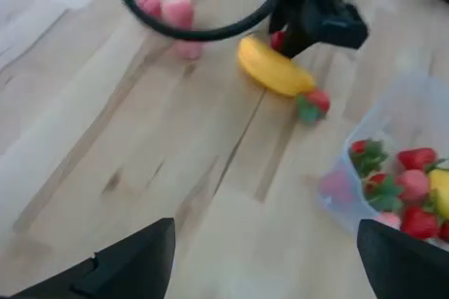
**Relative to the gripper, how far over to the left or right is the strawberry near (416,159) (cm)?**
16.6 centimeters to the right

**Does the end effector need a leftward or rightward shift to align with the small yellow banana near (272,69)?**
Right

**Determine the axial distance between the fingertips and the small yellow banana near (272,69). [cm]**
Roughly 24.9 centimeters

